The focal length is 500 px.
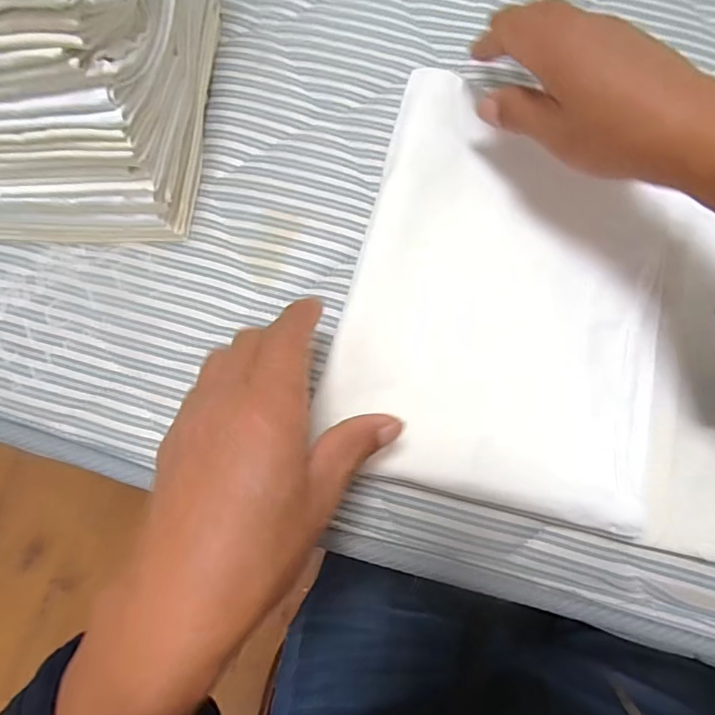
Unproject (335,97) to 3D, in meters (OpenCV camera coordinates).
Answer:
(-0.016, -0.187, 0.361)

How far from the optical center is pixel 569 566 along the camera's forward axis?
29.1 cm

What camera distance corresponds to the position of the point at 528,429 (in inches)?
11.60

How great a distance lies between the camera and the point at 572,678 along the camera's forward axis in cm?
44.0

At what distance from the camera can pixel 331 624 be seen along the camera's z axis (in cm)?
44.7

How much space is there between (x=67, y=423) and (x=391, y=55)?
338mm

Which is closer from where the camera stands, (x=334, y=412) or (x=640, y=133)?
(x=640, y=133)

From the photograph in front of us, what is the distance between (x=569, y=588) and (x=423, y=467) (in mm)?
111

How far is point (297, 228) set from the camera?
0.34 m

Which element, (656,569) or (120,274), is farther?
(120,274)

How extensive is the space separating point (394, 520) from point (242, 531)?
0.13 m

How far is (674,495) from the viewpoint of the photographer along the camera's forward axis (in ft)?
0.93

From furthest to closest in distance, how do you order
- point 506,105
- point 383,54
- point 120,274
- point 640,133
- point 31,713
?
point 383,54 > point 120,274 > point 506,105 > point 640,133 > point 31,713

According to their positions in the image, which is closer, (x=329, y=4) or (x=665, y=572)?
(x=665, y=572)

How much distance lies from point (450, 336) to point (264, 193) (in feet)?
0.52

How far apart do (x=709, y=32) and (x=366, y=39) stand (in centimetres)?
27.4

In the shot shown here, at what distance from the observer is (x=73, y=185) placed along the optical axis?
28.5 centimetres

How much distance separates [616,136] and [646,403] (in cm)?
15.3

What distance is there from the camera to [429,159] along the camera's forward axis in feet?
1.06

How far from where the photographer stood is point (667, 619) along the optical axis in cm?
28.5

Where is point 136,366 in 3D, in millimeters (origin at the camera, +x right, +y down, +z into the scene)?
(-138, 6, 314)

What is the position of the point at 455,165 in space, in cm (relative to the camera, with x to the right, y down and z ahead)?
(6.3, -12.4, 32.6)

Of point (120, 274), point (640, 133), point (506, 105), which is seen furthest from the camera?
point (120, 274)
